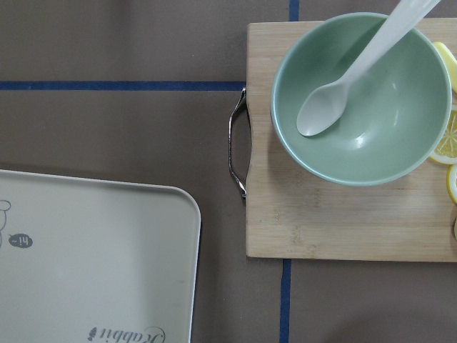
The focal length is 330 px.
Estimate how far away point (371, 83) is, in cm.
29.7
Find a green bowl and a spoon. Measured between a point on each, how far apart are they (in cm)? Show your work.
Green bowl: pixel (390, 126), depth ~ 29.3 cm
Spoon: pixel (324, 106), depth ~ 29.5 cm
Difference in the image plane ~ 6.1 cm
Depth difference = 29.5 - 29.3 = 0.2 cm
Total distance = sqrt(difference in the image plane**2 + depth difference**2) = sqrt(6.1**2 + 0.2**2) = 6.1 cm
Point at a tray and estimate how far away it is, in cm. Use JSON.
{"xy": [98, 254], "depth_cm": 36.7}
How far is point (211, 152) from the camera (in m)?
0.35
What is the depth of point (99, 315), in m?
0.37
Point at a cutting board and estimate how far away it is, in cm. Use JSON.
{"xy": [302, 216], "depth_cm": 33.5}
